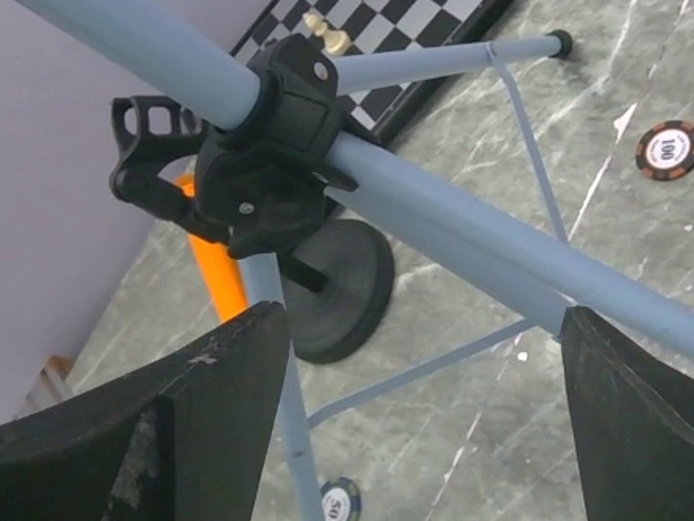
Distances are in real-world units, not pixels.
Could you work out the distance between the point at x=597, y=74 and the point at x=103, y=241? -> 23.0 in
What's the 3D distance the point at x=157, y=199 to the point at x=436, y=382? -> 8.1 in
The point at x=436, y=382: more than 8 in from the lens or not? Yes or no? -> yes
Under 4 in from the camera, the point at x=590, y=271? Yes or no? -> no
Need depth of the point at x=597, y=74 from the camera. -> 17.2 in
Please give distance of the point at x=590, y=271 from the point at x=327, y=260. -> 13.8 in
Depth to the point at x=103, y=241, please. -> 31.8 in
